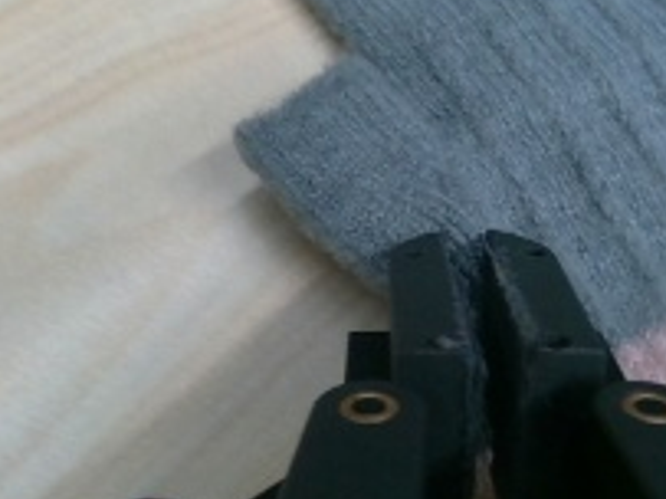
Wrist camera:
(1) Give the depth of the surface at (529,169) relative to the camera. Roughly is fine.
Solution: Roughly 105 mm from the viewpoint.
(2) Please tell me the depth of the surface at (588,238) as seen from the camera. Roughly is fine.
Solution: Roughly 100 mm.
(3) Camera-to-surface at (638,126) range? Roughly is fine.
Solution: Approximately 111 mm.
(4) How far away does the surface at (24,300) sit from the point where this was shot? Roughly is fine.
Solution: Around 112 mm.
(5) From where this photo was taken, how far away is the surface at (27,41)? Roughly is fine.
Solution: The depth is 129 mm.
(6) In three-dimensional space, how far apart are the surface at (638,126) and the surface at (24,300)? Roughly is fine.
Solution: Straight line: 99 mm.
